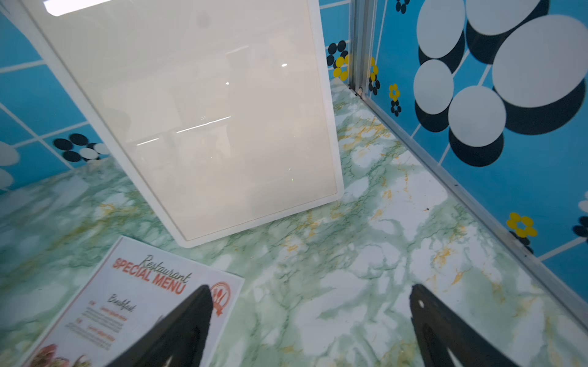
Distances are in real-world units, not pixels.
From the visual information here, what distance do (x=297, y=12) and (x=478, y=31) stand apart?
0.701 feet

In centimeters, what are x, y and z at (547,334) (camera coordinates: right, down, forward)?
(22.3, 13.4, 18.9)

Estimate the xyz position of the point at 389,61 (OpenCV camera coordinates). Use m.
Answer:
(0.157, -0.207, 0.385)

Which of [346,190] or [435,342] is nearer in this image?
[435,342]

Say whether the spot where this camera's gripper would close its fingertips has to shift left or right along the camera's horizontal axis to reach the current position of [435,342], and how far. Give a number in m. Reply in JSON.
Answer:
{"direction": "right", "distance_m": 0.049}

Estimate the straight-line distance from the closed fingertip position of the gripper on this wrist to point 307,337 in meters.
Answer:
0.15

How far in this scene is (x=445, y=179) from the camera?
0.32 meters

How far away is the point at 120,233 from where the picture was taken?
29.4 centimetres

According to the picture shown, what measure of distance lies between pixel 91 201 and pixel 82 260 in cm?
10.2

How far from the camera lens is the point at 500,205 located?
10.73 inches

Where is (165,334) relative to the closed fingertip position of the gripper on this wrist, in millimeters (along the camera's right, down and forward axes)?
(-46, -4, -29)

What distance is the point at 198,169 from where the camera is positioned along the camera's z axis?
0.23 meters

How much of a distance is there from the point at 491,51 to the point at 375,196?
0.663 feet

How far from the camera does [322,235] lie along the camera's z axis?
26.5cm

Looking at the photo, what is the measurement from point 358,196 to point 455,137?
0.17 m

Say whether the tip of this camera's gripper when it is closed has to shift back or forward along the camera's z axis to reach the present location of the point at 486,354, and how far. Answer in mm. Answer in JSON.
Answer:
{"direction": "back", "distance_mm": 35}

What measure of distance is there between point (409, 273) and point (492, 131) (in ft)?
0.64

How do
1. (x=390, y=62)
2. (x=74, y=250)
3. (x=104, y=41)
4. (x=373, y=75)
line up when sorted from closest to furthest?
(x=104, y=41), (x=74, y=250), (x=390, y=62), (x=373, y=75)

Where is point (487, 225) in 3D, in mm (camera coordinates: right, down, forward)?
(232, 55, 262)

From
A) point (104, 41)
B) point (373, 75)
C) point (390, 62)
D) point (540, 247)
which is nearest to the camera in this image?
point (104, 41)

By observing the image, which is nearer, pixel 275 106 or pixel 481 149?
pixel 275 106

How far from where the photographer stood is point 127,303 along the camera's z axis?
23.9cm

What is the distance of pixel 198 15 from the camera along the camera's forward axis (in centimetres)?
17.3

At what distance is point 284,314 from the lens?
21.8 cm

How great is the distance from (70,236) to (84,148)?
17.7cm

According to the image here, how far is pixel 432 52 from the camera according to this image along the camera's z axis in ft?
0.99

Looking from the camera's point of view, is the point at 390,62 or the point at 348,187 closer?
the point at 348,187
